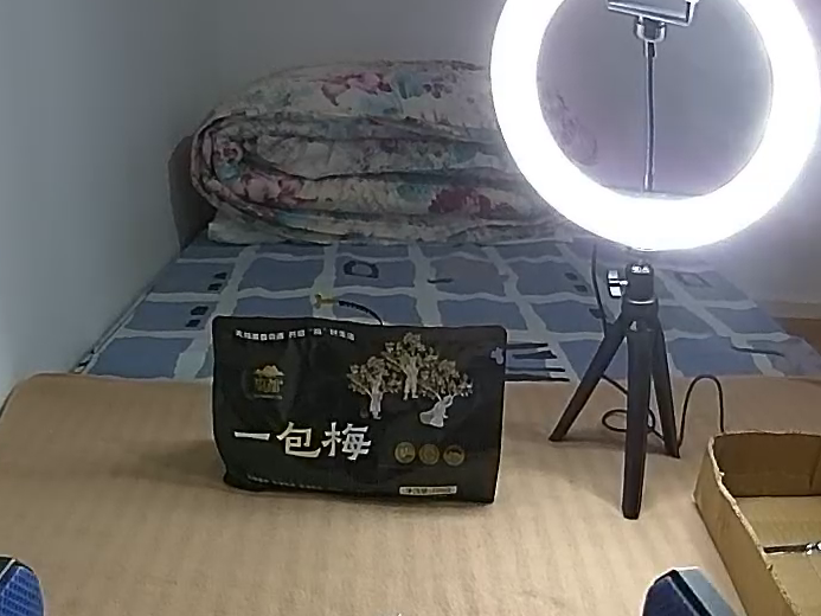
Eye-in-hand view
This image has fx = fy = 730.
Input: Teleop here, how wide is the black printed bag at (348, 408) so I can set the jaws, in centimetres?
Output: Something like 14.1cm.
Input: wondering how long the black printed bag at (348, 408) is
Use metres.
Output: around 0.236m
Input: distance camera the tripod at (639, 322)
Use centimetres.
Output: About 56.9cm.
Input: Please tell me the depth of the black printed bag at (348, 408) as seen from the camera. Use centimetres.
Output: Approximately 58.6cm.
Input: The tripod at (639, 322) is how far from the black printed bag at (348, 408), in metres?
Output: Just about 0.251m.
